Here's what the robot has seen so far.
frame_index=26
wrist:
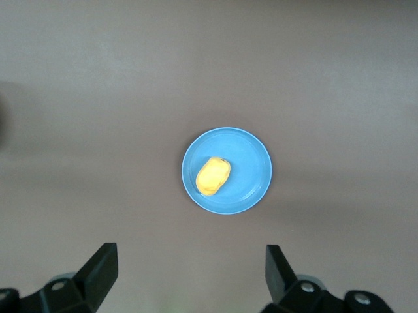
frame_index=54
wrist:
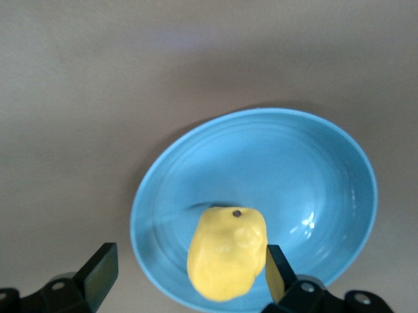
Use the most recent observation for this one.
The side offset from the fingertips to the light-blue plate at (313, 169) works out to ten centimetres to the right.
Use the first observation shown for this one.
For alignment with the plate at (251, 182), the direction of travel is right.
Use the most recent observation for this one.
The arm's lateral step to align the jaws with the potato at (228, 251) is two centimetres to the right.
